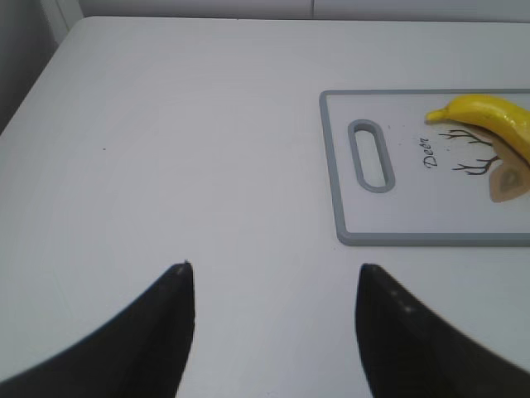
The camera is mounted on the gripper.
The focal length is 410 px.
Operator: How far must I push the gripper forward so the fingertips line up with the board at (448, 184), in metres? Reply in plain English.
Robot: Approximately 0.304 m.
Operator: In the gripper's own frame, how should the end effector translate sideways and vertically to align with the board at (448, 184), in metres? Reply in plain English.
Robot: Go 0.187 m right and 0.076 m down.
